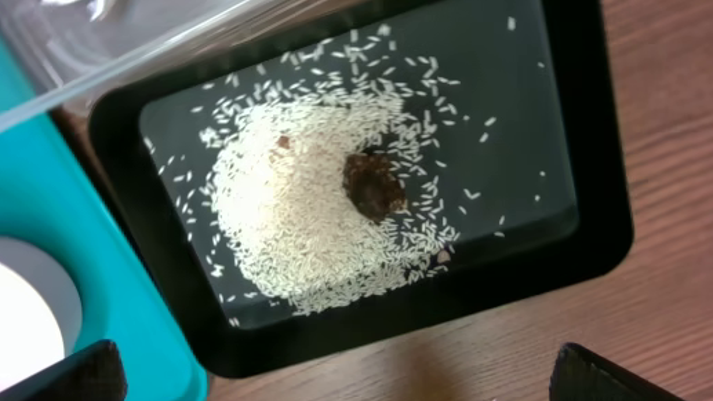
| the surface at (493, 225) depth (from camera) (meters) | 0.297 |
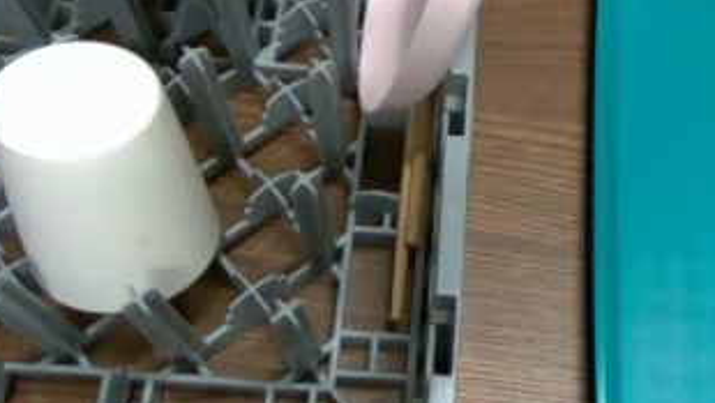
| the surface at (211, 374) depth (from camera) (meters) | 0.346 |
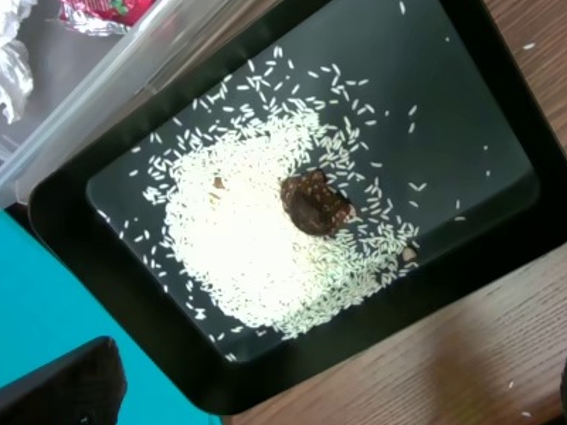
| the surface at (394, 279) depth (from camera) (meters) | 0.299 |
